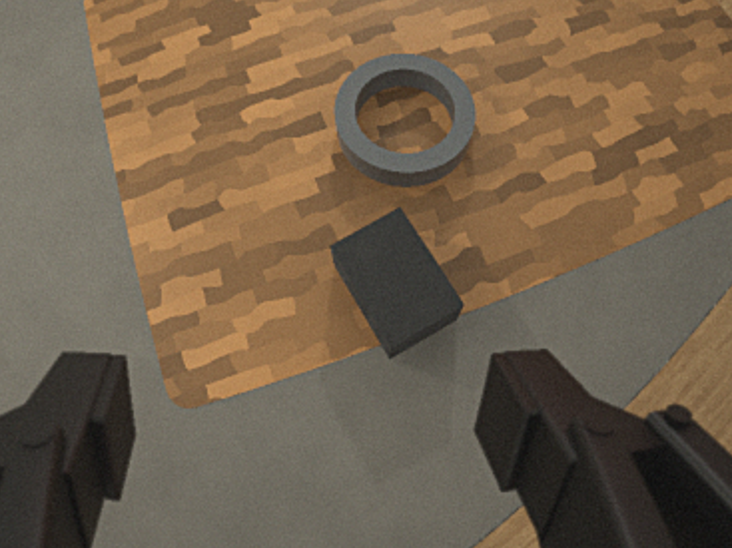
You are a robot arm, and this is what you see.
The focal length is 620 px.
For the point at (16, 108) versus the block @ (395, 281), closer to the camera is the block @ (395, 281).
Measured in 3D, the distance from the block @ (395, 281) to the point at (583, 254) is 15.1cm.
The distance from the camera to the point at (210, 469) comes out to 39.9cm.
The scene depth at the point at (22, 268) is 44.6cm.
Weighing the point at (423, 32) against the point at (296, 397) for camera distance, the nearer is the point at (296, 397).
